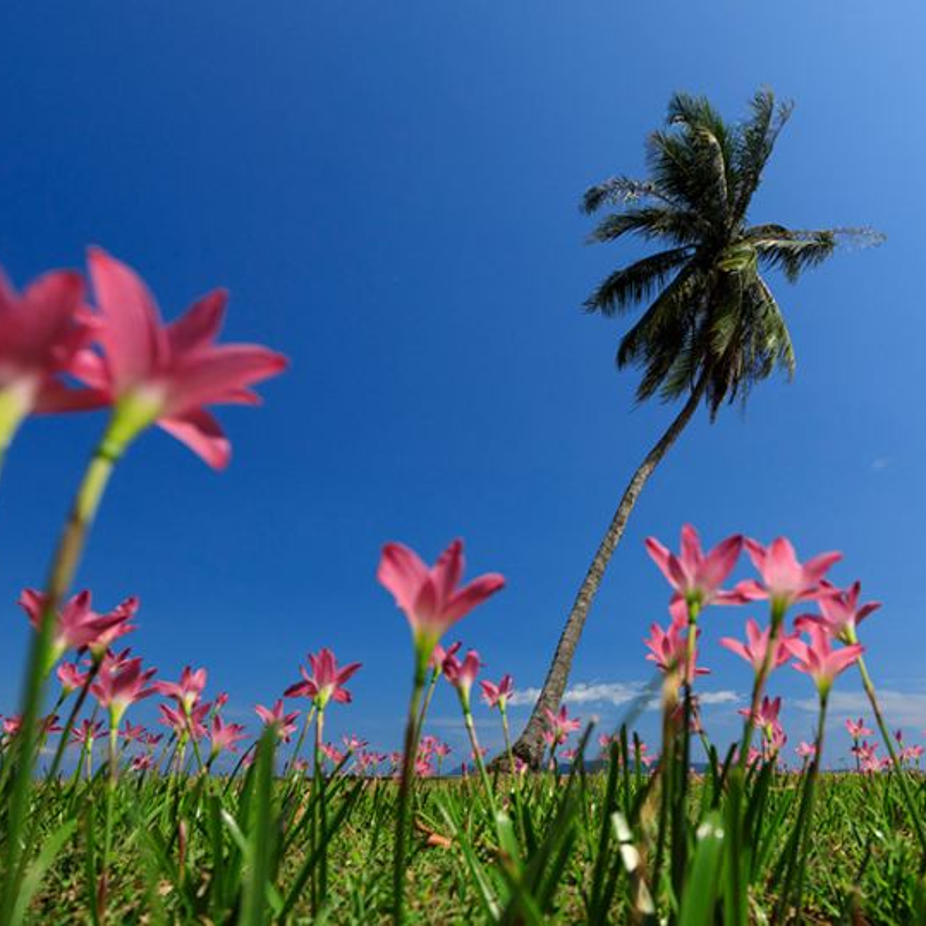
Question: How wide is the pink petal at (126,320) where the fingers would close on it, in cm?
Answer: 1.4 centimetres

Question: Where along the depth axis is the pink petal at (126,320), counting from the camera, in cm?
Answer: 19.9 centimetres

